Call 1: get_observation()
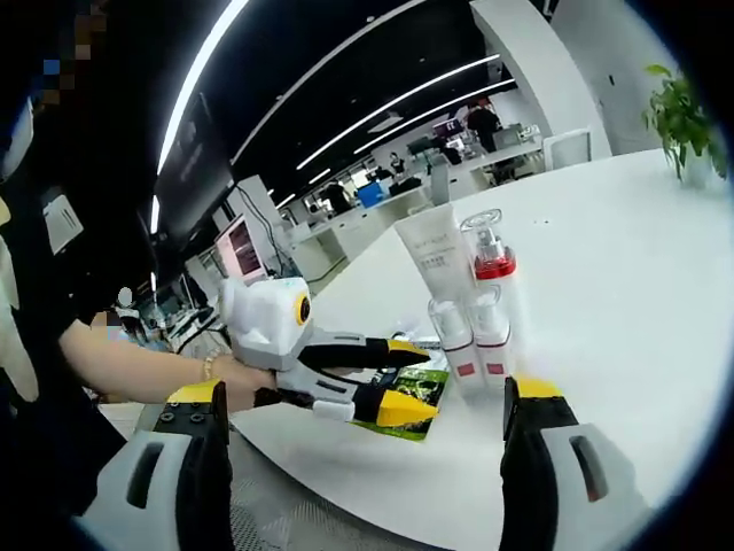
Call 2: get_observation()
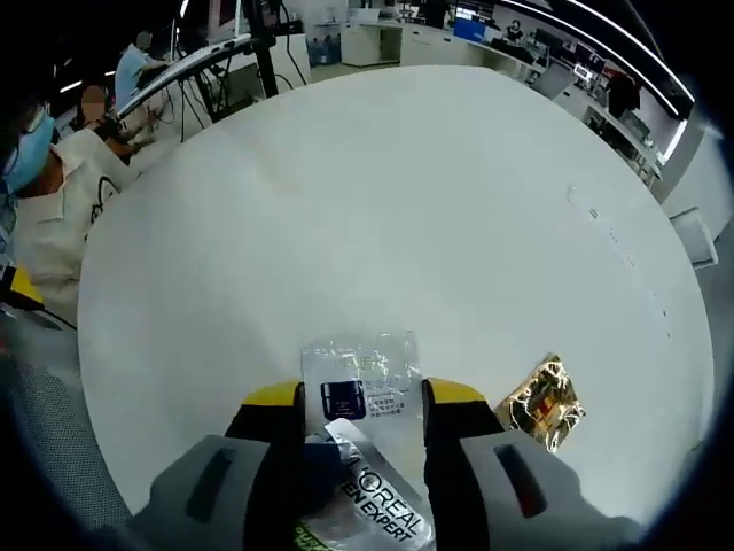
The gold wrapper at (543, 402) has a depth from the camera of 11.0 cm.
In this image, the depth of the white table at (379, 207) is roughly 18.4 cm.
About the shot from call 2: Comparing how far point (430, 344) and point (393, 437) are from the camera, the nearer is point (393, 437).
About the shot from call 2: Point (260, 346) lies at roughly 13.5 cm from the camera.
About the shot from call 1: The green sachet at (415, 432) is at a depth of 21.3 cm.
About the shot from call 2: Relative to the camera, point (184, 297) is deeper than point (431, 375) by 2.3 cm.
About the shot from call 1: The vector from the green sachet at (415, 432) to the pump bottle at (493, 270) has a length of 18.0 cm.
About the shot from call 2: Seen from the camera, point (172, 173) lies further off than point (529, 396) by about 11.6 cm.
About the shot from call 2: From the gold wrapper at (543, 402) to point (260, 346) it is 18.6 cm.
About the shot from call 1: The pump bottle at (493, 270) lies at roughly 18.3 cm from the camera.
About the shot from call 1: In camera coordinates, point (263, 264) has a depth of 74.5 cm.
